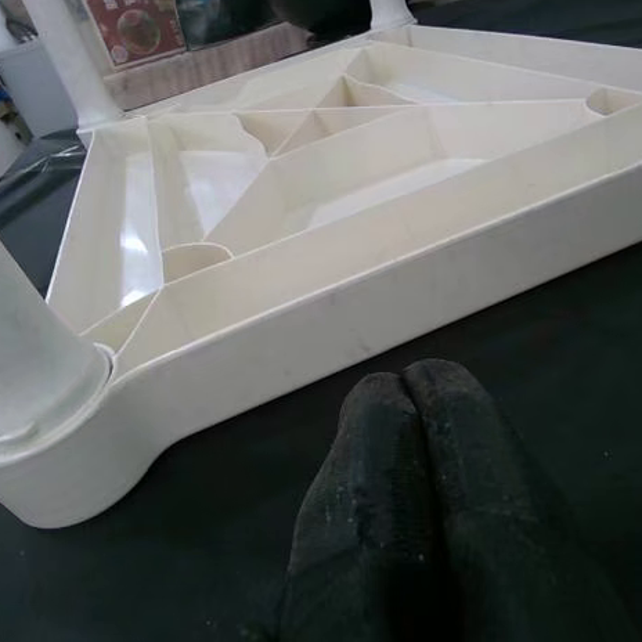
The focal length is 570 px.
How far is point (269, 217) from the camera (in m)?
0.292
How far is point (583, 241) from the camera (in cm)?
20.3
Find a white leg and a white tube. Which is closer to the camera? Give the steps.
White leg: pixel (90, 98), depth ≈ 54.5 cm
White tube: pixel (11, 372), depth ≈ 15.5 cm
Depths: 15.5 < 54.5
Closer to the camera: white tube
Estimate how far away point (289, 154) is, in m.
0.308
